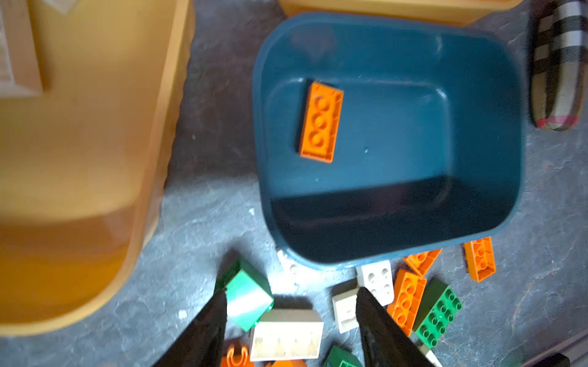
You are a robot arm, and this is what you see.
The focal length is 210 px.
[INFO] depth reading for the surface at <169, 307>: 17.9 centimetres.
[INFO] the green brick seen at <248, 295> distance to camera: 16.6 centimetres.
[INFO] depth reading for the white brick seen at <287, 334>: 18.5 centimetres.
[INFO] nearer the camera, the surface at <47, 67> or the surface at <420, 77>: The surface at <47, 67>.
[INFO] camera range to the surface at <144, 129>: 16.5 centimetres.
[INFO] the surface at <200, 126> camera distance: 18.0 centimetres.
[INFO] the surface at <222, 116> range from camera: 18.4 centimetres.
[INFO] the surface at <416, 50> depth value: 17.9 centimetres.
